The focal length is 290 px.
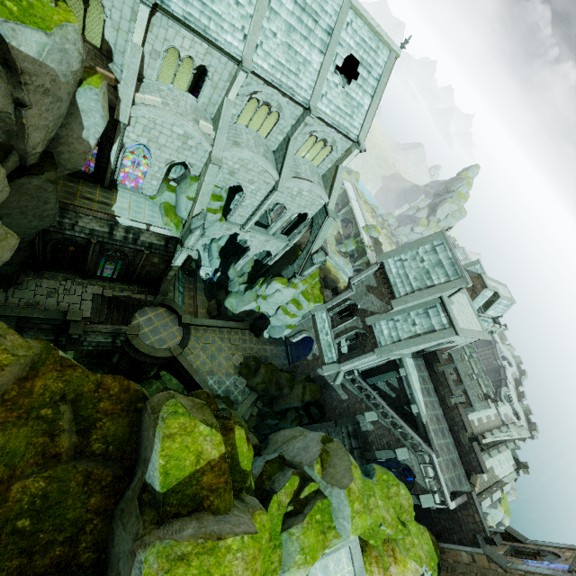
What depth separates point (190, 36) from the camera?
17.6 meters

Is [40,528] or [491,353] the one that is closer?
[40,528]

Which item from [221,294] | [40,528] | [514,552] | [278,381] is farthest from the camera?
[221,294]

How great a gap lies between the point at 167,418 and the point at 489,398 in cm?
4918

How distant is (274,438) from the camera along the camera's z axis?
63.6 ft

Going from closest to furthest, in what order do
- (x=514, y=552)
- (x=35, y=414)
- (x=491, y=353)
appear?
(x=35, y=414)
(x=514, y=552)
(x=491, y=353)

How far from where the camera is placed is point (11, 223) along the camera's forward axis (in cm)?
1488

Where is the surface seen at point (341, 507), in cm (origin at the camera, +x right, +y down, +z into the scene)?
(266, 1089, 1431)

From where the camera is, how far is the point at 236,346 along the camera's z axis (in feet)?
107

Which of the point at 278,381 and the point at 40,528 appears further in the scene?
the point at 278,381

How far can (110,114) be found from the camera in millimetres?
17609

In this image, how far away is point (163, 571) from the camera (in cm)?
694

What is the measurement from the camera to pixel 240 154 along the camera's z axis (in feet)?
70.4

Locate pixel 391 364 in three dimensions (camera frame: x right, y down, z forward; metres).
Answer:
(10.51, 7.78, 29.12)

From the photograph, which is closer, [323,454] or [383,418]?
[323,454]

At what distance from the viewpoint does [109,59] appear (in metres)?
17.9

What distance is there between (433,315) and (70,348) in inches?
1216

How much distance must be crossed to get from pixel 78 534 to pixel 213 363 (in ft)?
71.8

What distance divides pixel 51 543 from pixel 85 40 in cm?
2388

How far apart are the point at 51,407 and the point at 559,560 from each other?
2940cm

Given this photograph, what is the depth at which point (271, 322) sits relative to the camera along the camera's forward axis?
1318 inches

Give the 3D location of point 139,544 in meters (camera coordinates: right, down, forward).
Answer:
(-3.83, 6.63, 7.46)

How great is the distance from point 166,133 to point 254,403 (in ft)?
85.1
